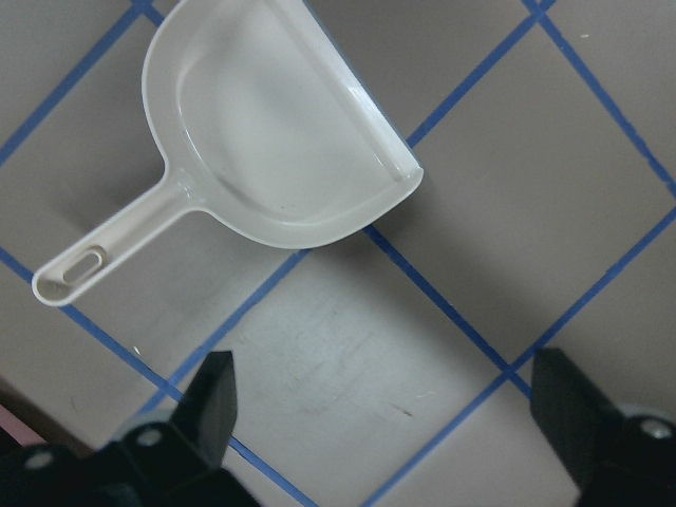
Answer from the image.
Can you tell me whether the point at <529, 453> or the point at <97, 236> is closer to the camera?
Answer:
The point at <97, 236>
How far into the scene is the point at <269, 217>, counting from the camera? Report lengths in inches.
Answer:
~16.7 in
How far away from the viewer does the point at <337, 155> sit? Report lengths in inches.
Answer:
~16.9 in
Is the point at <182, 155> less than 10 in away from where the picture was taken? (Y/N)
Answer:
N
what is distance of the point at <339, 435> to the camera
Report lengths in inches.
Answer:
~18.2 in
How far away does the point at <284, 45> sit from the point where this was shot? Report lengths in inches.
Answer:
~16.1 in
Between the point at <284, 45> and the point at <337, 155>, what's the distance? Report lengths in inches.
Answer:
~4.0 in
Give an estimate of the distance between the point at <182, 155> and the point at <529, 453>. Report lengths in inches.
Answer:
~17.0 in
